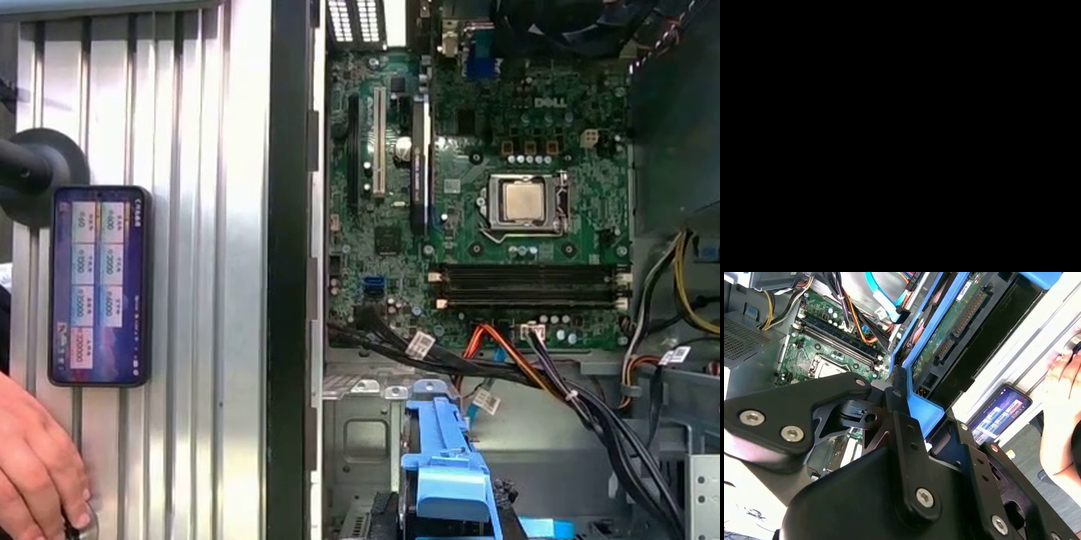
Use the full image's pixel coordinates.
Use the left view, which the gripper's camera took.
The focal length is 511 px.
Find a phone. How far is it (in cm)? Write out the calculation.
Position in the image: (102, 287)
Opposite edges: (99, 185), (99, 386)
Size in the image = 386 − 185 = 201 px
Real size ≈ 16.6 cm
Distance from the camera = focal length × real size / size in the image = 511 × 16.6 / 201 = 42.2 cm
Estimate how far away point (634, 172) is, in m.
0.42
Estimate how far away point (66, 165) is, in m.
0.42
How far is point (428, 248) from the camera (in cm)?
40.9
